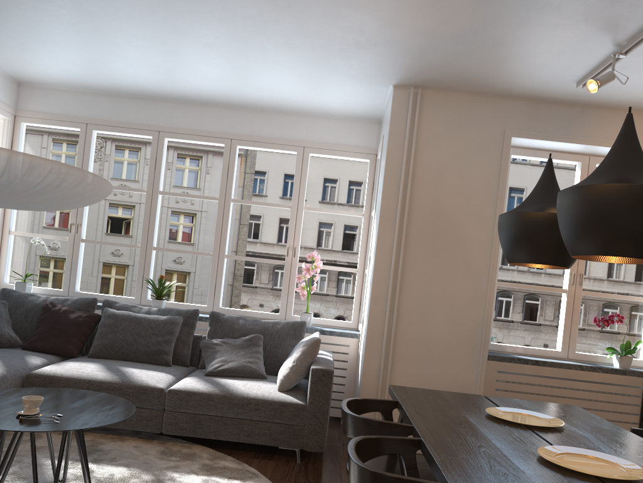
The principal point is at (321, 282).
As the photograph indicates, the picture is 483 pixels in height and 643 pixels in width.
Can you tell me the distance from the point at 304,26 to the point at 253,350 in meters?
2.36

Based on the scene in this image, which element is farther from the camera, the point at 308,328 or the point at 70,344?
the point at 308,328

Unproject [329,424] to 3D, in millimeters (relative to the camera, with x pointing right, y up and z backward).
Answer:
(74, -1231, -4858)

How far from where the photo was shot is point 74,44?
4153mm

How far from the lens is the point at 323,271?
5914 cm

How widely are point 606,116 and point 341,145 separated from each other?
7.29 ft

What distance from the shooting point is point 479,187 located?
4270 mm

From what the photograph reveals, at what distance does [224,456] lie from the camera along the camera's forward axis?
368cm

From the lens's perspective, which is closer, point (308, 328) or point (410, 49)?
point (410, 49)

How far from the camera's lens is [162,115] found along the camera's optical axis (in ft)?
17.2

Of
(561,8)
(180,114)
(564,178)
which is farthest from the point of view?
(564,178)

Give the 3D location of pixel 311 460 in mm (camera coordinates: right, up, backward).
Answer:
(-67, -1216, -3827)

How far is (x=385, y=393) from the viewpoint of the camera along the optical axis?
425cm

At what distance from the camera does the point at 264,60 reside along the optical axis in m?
4.06

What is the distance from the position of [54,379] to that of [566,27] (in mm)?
3830

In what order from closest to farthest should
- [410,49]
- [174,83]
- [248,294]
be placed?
1. [410,49]
2. [174,83]
3. [248,294]

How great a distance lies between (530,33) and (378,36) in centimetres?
90

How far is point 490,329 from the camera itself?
4255mm

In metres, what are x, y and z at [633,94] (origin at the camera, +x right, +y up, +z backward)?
(2.21, 1.34, -3.93)

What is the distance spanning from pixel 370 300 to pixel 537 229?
76.4 inches

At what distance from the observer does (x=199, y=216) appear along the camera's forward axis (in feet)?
198

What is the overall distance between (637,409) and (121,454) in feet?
12.3
